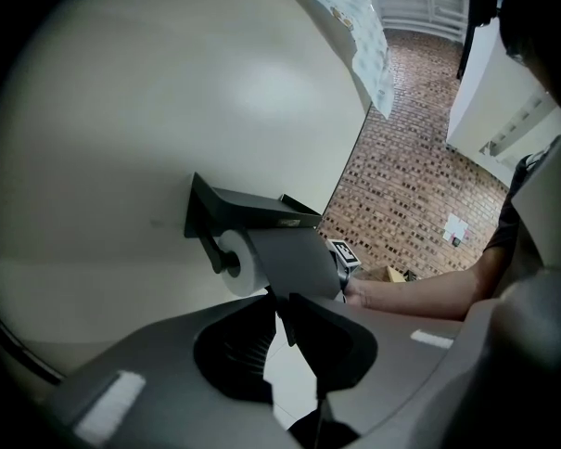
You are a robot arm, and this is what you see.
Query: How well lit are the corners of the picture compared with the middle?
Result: The corners are much darker than the middle.
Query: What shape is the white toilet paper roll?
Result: It is a cylinder.
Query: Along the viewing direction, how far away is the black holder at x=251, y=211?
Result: 12.6 cm
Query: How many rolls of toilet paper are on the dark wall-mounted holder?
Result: Just one
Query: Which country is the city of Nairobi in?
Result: Kenya
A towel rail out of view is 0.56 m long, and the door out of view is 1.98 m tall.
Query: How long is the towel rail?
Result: The towel rail is 0.56 m long.
